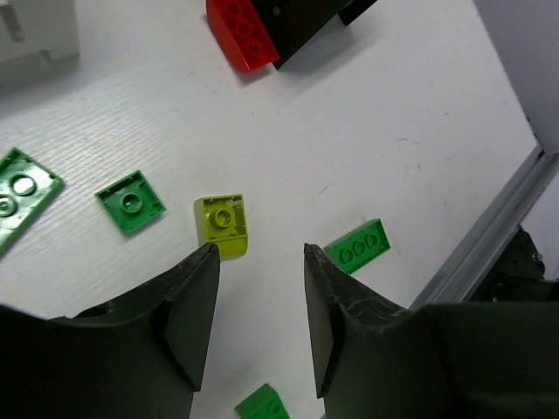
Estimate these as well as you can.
greater camera distance (the spot at pixel x=472, y=250, the spot at pixel x=240, y=171) - the spot at pixel x=472, y=250
distance between the spot at pixel x=242, y=300 and the spot at pixel x=472, y=250 - 29.3 cm
distance from camera to the spot at pixel x=217, y=230 - 24.9 cm
greater camera distance (the spot at pixel x=488, y=95, the spot at pixel x=348, y=292) - the spot at pixel x=488, y=95
camera depth of the spot at pixel x=268, y=379 - 27.8 cm
